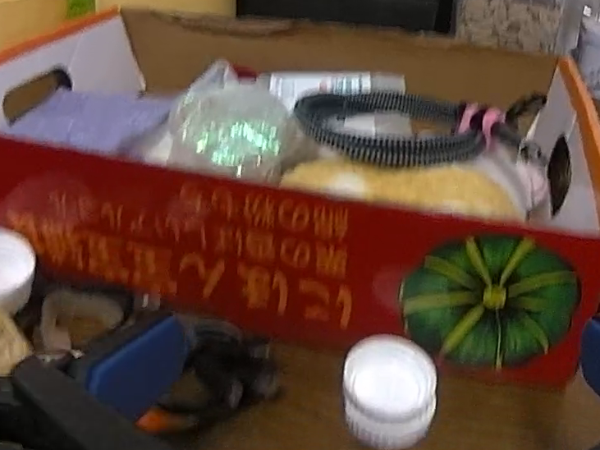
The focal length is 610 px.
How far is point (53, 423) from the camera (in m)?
0.067
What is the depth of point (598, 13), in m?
0.593
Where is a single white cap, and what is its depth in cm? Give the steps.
Pixel: (388, 392)
Edges: (342, 393), (436, 393)
Size in pixels = 436 - 342 = 94 px
Actual size ≈ 3.0 cm
Depth = focal length * actual size / size in pixels = 610 * 3.0 / 94 = 19.5 cm
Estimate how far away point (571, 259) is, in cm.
18.3
